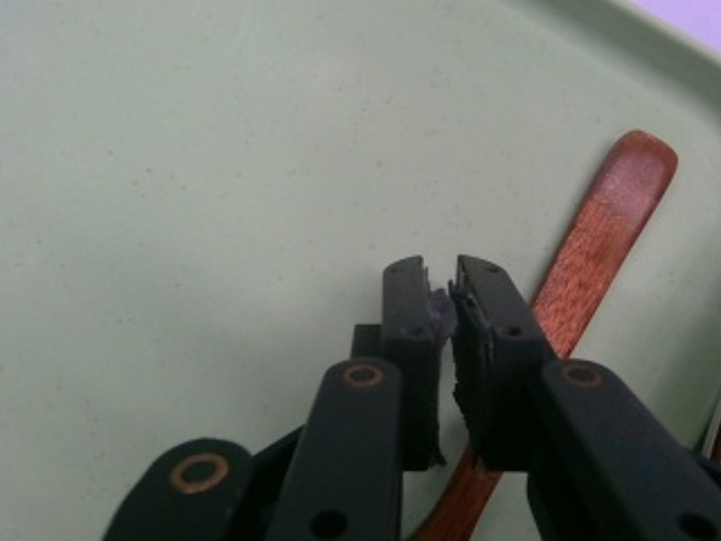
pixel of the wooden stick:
(595, 258)
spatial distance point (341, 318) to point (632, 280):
7.3 centimeters
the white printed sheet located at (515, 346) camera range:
no white printed sheet in view
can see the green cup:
no
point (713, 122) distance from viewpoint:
12.0 centimeters
